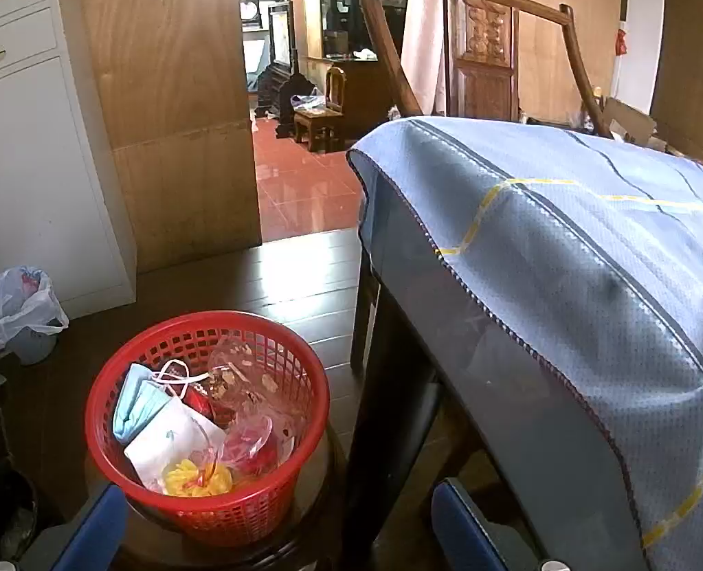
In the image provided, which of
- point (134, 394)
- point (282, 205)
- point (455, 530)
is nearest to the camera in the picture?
point (455, 530)

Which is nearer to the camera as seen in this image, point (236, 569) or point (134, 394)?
point (134, 394)

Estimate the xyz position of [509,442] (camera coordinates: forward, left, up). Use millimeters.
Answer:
(195, -83, -75)

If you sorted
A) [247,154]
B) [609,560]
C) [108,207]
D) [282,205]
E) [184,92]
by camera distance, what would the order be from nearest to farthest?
[609,560] < [108,207] < [184,92] < [247,154] < [282,205]

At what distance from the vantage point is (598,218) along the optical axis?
0.177 m

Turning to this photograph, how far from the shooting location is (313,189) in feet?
7.958

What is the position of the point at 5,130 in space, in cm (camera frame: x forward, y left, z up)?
(78.0, 85.5, 47.0)

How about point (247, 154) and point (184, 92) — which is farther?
point (247, 154)

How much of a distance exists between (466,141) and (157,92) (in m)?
1.386

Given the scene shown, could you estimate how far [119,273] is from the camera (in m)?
1.198

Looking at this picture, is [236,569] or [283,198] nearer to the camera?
[236,569]

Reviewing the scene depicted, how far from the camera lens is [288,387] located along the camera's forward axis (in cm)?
37.1

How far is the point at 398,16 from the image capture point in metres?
3.367

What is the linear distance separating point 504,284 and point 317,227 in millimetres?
1909

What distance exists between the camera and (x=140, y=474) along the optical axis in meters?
0.280

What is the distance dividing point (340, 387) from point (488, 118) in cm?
74.3

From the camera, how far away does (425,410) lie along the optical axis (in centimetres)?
42.8

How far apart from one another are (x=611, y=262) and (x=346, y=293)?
1270 millimetres

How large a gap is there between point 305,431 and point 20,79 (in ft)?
3.597

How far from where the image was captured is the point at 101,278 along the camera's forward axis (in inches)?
46.16

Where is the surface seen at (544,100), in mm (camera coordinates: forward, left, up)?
(1943, -1048, 1021)

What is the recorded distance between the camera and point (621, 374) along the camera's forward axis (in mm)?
126

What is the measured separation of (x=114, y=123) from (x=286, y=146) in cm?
192.3
